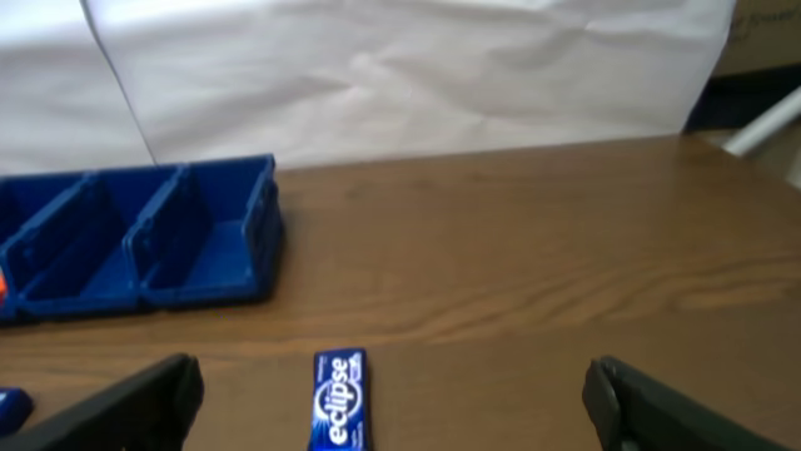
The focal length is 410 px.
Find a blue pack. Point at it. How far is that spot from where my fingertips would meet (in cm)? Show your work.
Where the fingertips would meet: at (399, 355), depth ≈ 9.9 cm
Blue pack: at (341, 427), depth ≈ 25.6 cm
Ahead = object depth - fingertip depth = 25.6 - 9.9 = 15.7 cm
Right of the fingertips ≈ -3.6 cm
Down from the fingertips ≈ 9.4 cm
Total distance = sqrt(ahead^2 + right^2 + down^2) = sqrt(15.7^2 + (-3.6)^2 + 9.4^2) = 18.6 cm
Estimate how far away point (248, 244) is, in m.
0.352
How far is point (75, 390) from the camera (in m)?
0.317
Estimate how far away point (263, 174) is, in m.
0.419
